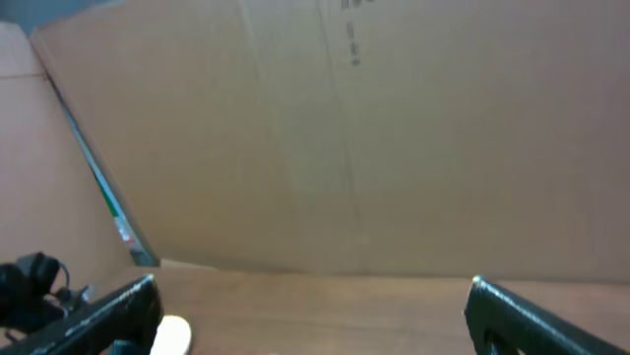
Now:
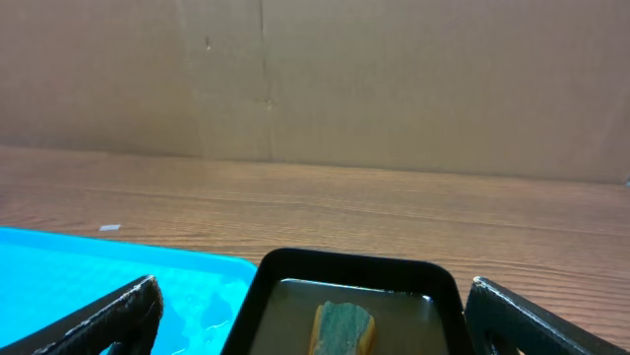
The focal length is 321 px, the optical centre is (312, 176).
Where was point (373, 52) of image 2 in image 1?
[443, 197]
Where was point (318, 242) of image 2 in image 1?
out of view
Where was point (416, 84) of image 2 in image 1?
[484, 215]
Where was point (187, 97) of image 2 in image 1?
[299, 234]
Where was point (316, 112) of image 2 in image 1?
[401, 240]
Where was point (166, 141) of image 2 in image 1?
[285, 263]
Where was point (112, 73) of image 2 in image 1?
[244, 222]
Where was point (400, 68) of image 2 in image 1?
[467, 206]
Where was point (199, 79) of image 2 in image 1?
[307, 223]
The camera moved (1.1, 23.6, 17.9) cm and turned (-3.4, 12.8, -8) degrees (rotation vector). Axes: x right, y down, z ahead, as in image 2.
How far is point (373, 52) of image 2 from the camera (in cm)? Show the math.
In image 1: (443, 197)
Lens distortion: small
Corrected for the turn = (443, 197) rotated by (3.4, -12.8, 8) degrees = (362, 189)
Shift in y = 189 - 52 = 137 px
Pixels from centre = 189 - 176 = 13 px
Depth = (focal length * move down - pixels from centre * move ahead) / shift = (321 * 23.6 - 13 * 17.9) / 137 = (7575.6 - 232.7) / 137 = 7342.9 / 137 = 53.6 cm
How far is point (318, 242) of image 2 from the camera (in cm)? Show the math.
In image 1: out of view, so can't triangulate
Depth: about 41.8 cm
